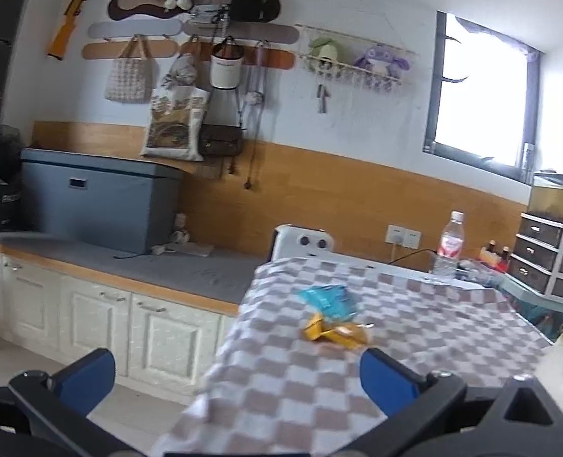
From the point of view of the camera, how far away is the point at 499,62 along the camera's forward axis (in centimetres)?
167.8

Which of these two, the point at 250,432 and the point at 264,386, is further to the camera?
the point at 264,386

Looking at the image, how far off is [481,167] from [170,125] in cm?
151.4

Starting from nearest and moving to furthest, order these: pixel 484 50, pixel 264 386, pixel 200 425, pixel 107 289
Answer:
1. pixel 200 425
2. pixel 264 386
3. pixel 107 289
4. pixel 484 50

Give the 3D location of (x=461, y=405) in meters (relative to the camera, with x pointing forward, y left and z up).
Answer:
(0.079, -0.046, -0.042)

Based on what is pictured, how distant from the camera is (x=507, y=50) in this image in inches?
65.31

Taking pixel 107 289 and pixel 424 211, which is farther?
pixel 424 211

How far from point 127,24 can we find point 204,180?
98.7 cm

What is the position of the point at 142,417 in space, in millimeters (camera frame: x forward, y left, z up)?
(1228, 509, -704)

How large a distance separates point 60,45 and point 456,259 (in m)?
2.218

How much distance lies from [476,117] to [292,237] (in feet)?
3.960

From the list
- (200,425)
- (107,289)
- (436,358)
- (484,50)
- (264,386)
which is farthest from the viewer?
(484,50)

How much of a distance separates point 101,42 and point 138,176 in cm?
96.6

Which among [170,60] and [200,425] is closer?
[200,425]

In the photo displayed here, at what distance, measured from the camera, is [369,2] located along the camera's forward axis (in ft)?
5.319

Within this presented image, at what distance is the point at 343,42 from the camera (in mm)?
1633

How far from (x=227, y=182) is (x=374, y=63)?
0.901 metres

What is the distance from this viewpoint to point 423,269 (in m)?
1.748

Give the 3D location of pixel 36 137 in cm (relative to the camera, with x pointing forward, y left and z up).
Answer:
(183.6, 139.8, 56.2)

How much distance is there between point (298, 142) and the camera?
5.707 ft

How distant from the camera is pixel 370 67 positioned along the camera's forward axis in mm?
1617

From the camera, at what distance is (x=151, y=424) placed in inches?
47.34

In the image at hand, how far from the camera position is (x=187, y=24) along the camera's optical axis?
1.677 metres
